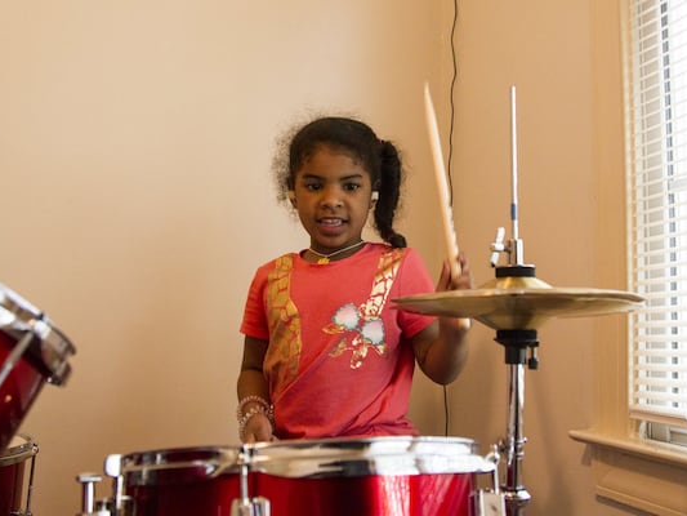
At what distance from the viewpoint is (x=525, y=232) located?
4.19 feet

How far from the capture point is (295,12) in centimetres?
148

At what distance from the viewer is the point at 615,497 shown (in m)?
1.02

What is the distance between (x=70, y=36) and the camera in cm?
128

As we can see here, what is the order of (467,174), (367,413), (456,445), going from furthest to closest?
(467,174) > (367,413) > (456,445)

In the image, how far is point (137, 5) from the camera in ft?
4.39

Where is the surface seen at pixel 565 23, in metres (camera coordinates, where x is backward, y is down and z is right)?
(-1.21, -0.41, 0.39)

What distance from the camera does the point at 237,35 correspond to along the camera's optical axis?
1.42 metres

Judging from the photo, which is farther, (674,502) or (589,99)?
(589,99)

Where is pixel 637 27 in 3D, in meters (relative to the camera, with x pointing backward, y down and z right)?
(-1.07, -0.36, 0.46)

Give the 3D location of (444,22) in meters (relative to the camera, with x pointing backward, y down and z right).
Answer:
(-1.61, -0.55, 0.24)

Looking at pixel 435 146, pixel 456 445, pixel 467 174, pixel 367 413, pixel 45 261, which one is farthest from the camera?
pixel 467 174

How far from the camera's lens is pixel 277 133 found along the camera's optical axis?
1433 mm

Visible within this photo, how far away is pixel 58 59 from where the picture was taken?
1.27 meters

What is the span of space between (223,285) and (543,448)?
0.67 meters

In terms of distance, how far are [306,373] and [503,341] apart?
1.06 feet

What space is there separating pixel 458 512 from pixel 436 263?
0.93 meters

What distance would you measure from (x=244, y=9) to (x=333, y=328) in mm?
746

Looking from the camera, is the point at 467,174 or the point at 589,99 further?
the point at 467,174

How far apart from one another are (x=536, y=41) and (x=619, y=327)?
1.86 feet

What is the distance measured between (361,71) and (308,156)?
1.58 feet

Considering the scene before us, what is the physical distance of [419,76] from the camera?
160 centimetres
